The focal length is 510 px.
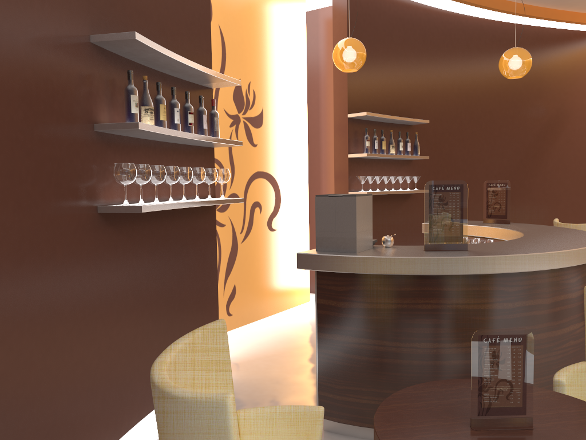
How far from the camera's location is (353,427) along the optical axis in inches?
119

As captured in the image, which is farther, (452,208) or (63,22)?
(452,208)

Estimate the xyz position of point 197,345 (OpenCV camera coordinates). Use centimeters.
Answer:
(-33, 43, 174)

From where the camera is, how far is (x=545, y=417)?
5.83 ft

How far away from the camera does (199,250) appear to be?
12.2 ft

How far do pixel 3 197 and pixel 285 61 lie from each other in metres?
4.52

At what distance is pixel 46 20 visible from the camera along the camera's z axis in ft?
7.31

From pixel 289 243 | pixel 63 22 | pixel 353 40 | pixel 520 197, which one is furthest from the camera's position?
pixel 520 197

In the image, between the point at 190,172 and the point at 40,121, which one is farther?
the point at 190,172

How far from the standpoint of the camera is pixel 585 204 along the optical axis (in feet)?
26.4

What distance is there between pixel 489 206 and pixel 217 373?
383cm

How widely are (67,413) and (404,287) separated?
5.96ft

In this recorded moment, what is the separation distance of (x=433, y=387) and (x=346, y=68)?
10.2 feet

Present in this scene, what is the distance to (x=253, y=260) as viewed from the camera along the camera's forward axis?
5.57 metres

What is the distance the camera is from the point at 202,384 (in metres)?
1.74

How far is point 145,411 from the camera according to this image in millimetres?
3107

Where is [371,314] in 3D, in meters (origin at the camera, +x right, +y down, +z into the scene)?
(0.45, 0.54, 2.90)

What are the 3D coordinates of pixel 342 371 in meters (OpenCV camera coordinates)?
(0.29, 0.89, 2.98)

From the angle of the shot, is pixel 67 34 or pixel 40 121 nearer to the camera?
pixel 40 121

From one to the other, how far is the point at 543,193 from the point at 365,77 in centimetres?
378

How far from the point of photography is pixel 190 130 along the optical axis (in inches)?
131

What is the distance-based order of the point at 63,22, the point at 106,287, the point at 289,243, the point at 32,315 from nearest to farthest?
the point at 32,315 → the point at 63,22 → the point at 106,287 → the point at 289,243

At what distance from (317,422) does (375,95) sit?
481 cm
